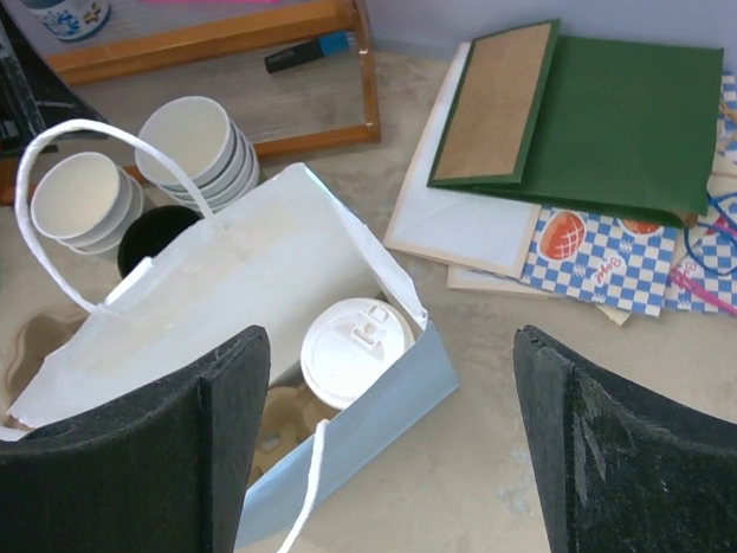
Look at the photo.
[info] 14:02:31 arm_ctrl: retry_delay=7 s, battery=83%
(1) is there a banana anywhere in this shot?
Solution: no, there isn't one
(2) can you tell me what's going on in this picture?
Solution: two dark gripper fingers are over a pale surface with an open paper bag holding a white-lidded cup, plus stacks of paper cups, a green folder-like item and some blue checkered paper nearby.
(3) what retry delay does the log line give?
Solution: the retry delay is 7 s.
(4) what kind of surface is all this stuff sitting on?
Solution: a plain beige or greyish surface
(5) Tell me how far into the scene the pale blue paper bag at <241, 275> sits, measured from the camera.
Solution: 346mm, roughly.
